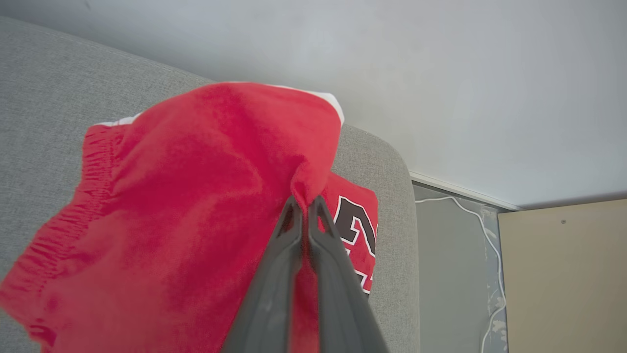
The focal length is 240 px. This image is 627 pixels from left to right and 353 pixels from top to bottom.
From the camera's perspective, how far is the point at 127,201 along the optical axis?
0.521ft

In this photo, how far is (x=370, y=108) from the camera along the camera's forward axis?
39.6cm

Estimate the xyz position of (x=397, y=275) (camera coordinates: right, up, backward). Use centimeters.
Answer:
(10.7, -12.5, -30.2)

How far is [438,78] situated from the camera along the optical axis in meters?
0.319

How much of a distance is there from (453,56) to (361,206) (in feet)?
0.697

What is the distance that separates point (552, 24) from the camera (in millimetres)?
228

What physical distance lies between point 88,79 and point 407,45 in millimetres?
331

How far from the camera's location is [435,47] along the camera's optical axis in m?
0.274

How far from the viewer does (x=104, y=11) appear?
27.1 centimetres

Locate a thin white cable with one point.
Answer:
(465, 209)

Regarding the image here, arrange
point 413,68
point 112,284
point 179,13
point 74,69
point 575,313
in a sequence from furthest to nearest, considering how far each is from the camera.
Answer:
point 575,313, point 413,68, point 179,13, point 74,69, point 112,284

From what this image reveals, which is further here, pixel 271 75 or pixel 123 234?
pixel 271 75

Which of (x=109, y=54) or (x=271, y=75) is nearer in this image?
(x=109, y=54)

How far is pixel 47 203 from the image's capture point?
0.168 meters

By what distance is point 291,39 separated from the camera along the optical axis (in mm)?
289

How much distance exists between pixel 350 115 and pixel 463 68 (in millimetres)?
178

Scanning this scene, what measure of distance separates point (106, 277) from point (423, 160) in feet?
1.818

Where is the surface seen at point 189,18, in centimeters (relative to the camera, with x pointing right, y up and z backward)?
(-14.4, 18.6, -27.3)
